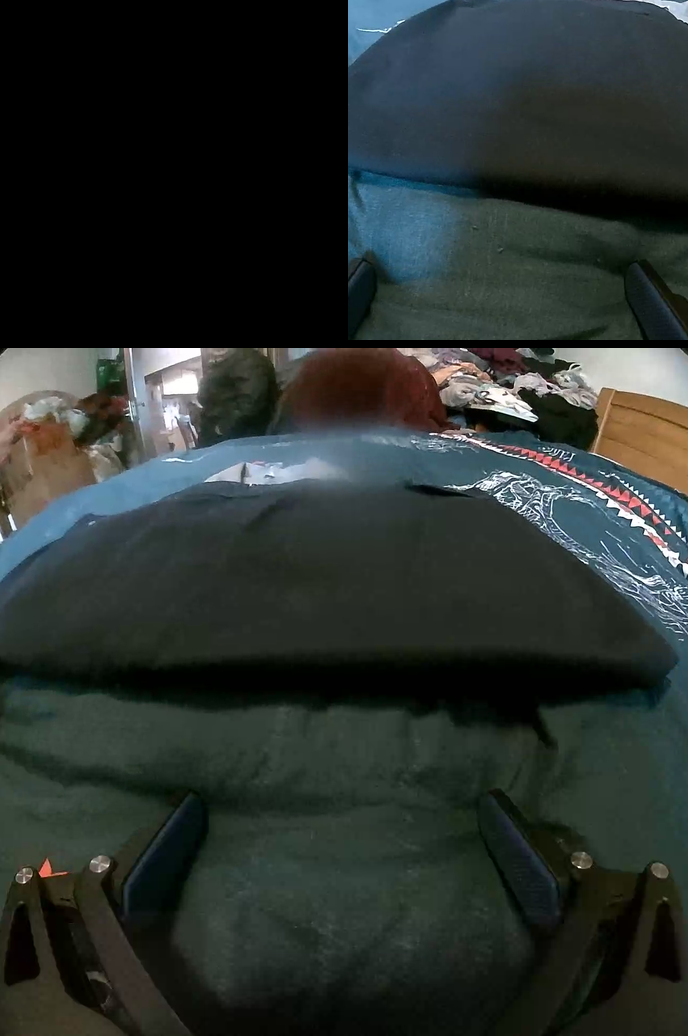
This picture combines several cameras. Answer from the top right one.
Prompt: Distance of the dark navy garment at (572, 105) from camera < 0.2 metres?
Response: Yep.

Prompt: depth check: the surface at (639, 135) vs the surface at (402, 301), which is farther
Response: The surface at (639, 135).

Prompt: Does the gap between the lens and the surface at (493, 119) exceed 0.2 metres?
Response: Nope.

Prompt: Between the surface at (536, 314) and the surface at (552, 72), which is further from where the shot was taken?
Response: The surface at (552, 72).

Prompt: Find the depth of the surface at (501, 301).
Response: 0.093 metres.

